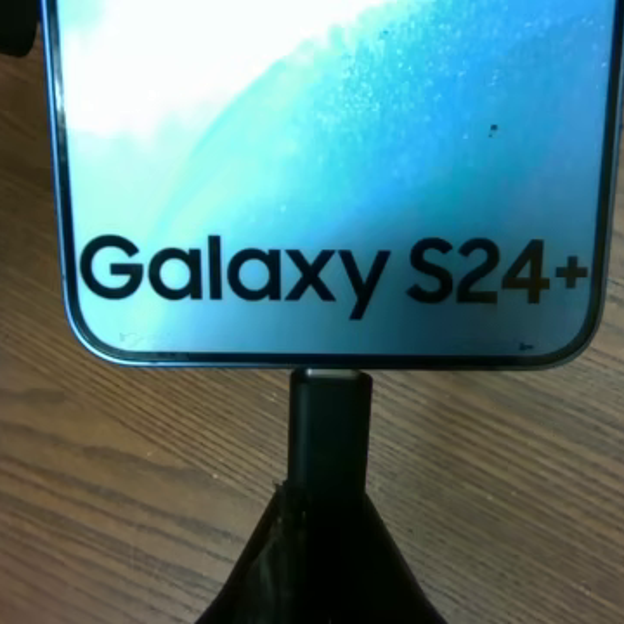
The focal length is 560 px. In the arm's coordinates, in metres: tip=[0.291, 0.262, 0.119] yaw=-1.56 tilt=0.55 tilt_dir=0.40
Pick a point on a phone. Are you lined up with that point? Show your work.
Phone: pixel (335, 162)
Spot straight below the gripper: (412, 425)
Gap right in the image ≈ 0.006 m (measured in the arm's xy plane; from this camera angle, the point appears left of the landing spot)
Gap up in the image ≈ 0.052 m
Image right, in the arm's axes = (cos(yaw), sin(yaw)) = (cos(-1.56), sin(-1.56)) = (0.011, -1.000)
Image up, in the arm's axes = (-sin(yaw), cos(yaw)) = (1.000, 0.011)
Move = gap right × image right + gap up × image up = 0.006 × (0.011, -1.000) + 0.052 × (1.000, 0.011) = (0.052, -0.005) m
New position = tip + move = (0.291, 0.262) + (0.052, -0.005) = (0.343, 0.257) m
Length of the move = √(0.052² + (-0.005)²) = 0.052 m
Lined up (within 0.02 m)? 0.052 ≥ 0.02, so no
